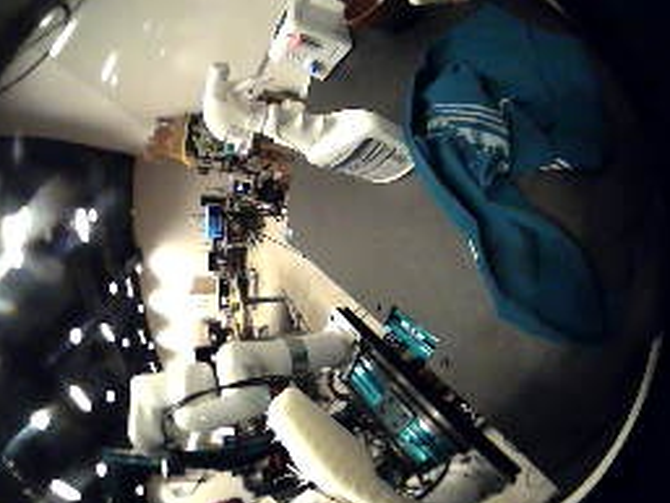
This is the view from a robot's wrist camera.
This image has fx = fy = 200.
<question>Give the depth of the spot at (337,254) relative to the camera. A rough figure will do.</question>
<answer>44cm</answer>
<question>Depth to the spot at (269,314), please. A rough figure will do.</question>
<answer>324cm</answer>
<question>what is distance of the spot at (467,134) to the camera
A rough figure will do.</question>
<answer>16cm</answer>
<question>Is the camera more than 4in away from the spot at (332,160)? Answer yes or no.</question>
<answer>Yes</answer>
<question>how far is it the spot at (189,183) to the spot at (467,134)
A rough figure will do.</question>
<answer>580cm</answer>
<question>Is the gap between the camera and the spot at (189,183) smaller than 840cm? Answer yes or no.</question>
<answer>Yes</answer>
